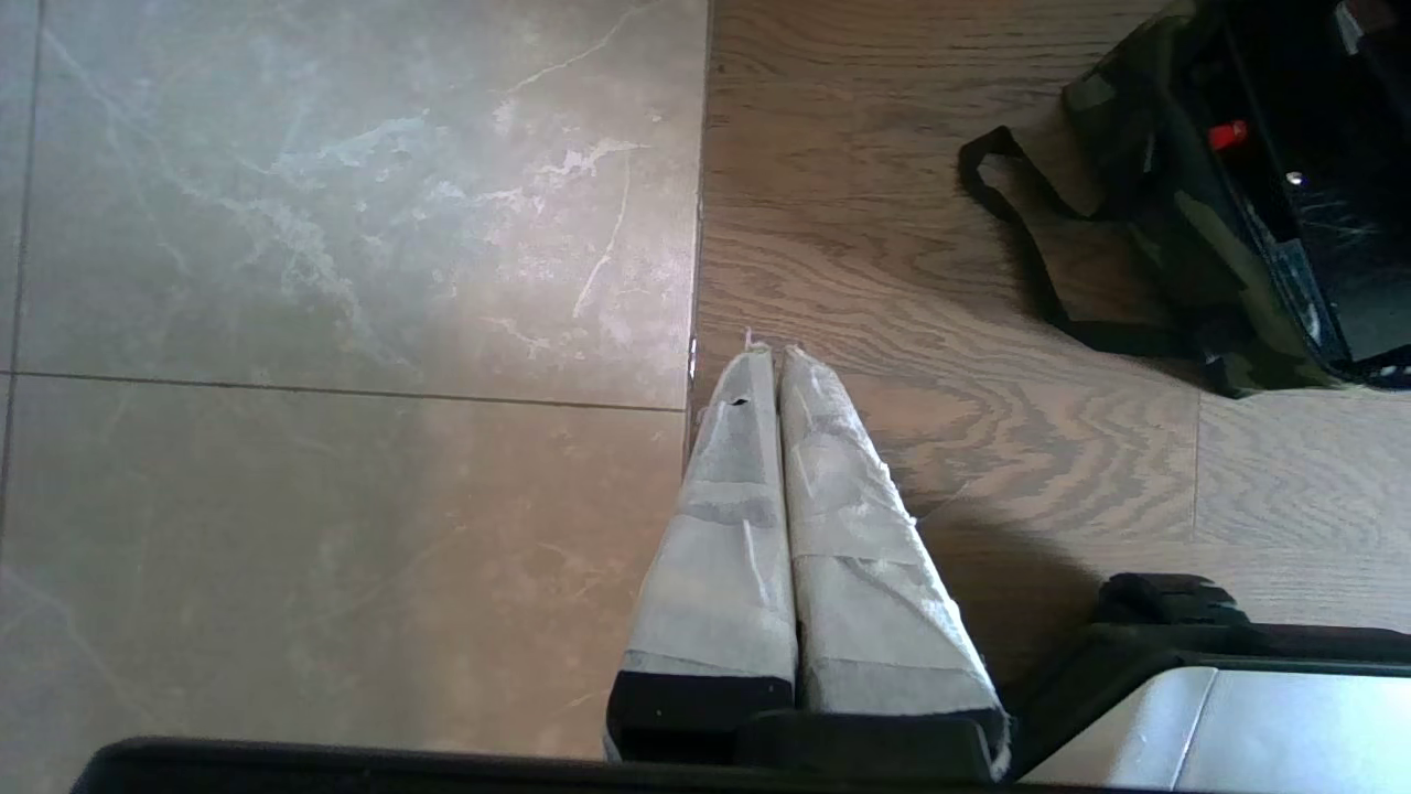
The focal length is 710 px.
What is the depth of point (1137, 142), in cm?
51.5
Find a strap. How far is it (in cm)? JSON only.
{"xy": [1115, 338], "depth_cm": 57.0}
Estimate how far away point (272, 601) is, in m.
0.611
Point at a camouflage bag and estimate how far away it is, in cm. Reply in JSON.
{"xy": [1257, 329], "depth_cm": 49.0}
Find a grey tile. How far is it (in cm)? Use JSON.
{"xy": [365, 189], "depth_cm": 62.1}
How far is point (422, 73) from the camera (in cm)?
62.4
